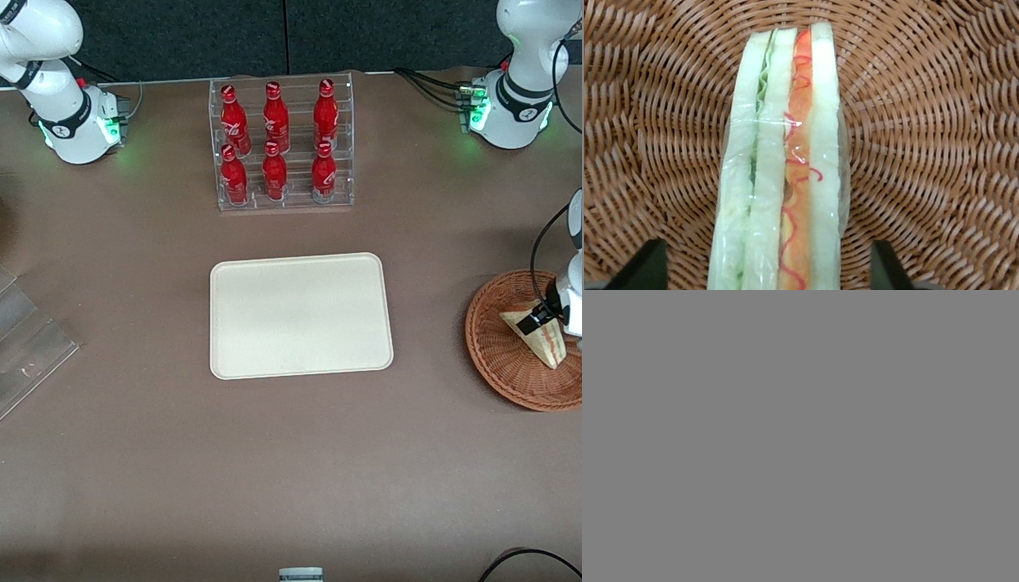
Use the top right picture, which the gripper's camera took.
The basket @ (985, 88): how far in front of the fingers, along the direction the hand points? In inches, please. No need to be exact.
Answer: 2 inches.
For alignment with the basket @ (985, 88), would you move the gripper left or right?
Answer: Right.
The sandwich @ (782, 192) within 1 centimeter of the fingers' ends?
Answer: No.
